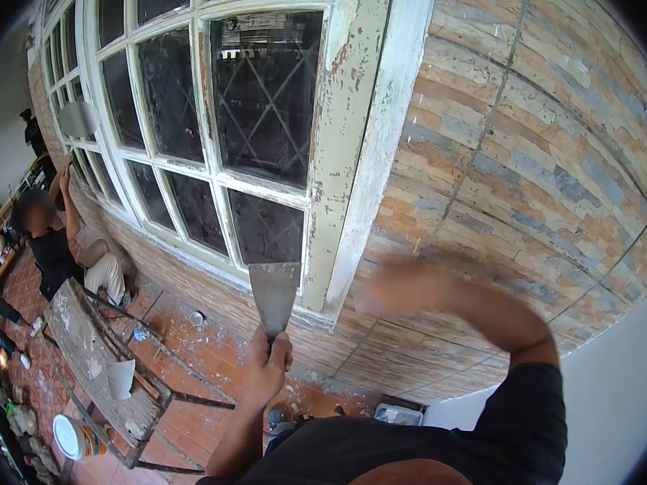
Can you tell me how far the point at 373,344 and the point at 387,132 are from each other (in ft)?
2.149

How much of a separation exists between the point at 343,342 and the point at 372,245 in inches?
20.17

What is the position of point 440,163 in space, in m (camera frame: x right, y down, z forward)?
(0.160, -0.109, 0.303)

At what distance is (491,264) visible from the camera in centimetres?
37.4

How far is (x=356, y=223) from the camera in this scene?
46.6 cm

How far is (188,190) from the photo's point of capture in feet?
2.027

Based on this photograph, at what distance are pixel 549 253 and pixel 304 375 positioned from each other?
1355mm

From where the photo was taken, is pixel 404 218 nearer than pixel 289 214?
Yes

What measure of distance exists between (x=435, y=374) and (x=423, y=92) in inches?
36.43

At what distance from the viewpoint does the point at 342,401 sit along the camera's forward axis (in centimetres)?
120.3

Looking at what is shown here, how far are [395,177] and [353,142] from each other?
0.083 metres

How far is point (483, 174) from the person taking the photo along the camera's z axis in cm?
28.1

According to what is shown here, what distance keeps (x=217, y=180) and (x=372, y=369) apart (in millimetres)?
933

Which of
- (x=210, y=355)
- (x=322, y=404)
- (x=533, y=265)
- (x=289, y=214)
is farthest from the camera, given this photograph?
(x=210, y=355)

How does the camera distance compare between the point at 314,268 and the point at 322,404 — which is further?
the point at 322,404

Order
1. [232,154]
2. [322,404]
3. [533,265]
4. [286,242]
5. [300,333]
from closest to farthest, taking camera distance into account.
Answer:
[533,265], [232,154], [286,242], [300,333], [322,404]

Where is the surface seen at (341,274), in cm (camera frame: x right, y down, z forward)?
(4.4, 7.6, 59.3)

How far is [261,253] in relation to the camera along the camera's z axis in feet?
2.261

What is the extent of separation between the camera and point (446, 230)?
14.59 inches

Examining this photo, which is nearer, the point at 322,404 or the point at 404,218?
the point at 404,218

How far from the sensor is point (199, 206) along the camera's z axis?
0.647 metres

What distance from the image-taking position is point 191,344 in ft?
4.412

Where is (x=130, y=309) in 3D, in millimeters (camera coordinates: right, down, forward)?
(-1425, 486, 1374)
